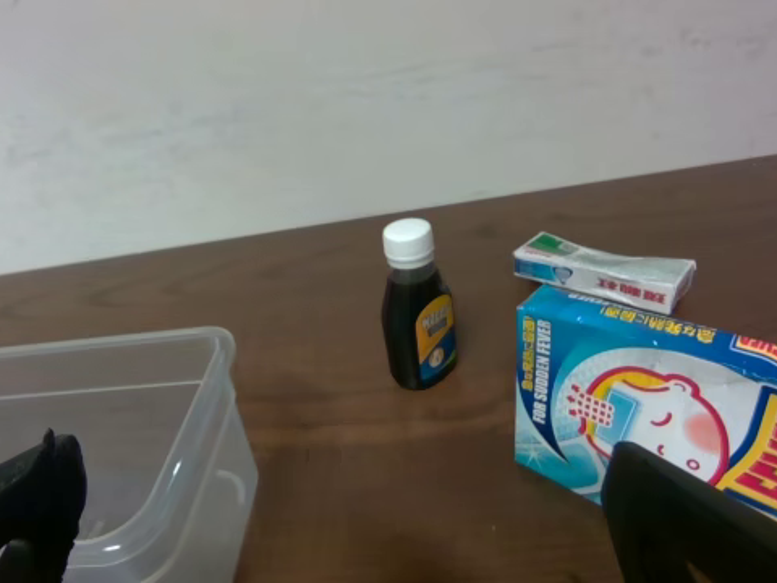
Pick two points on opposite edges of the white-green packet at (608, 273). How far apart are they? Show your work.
True span ≈ 12.0 cm
Edge pixels: (516, 256), (684, 288)
Apparent span = √((684 − 516)² + (288 − 256)²) = 171 px
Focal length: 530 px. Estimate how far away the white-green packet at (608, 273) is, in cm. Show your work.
Distance from the camera = focal length × true span ÷ apparent span = 530 × 12.0 ÷ 171 = 37.2 cm
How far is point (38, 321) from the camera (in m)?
0.549
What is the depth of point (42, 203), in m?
0.625
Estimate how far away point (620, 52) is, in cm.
51.5
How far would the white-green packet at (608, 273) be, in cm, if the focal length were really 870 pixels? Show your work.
Distance from the camera = focal length × true span ÷ apparent span = 870 × 12.0 ÷ 171 = 61.1 cm
